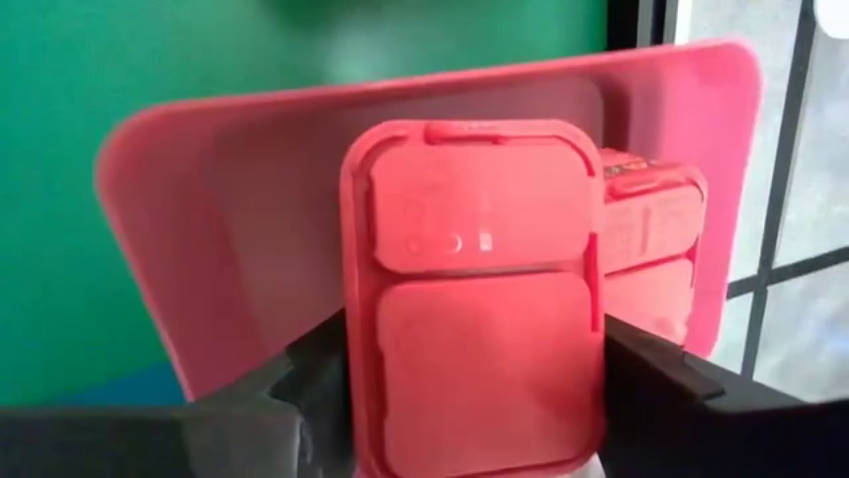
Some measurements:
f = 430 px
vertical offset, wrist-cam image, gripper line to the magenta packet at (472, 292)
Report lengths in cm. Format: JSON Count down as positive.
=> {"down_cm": -2.2}
